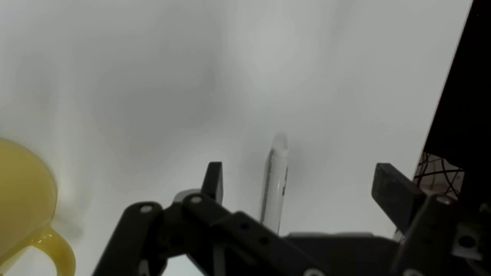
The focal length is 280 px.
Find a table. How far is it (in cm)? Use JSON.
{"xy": [326, 96], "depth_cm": 23.9}
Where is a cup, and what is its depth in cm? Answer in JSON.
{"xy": [23, 191], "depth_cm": 17.9}
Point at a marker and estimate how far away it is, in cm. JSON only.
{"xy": [275, 188], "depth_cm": 23.6}
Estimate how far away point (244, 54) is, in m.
0.220
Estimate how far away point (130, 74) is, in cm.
20.9
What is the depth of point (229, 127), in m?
0.230
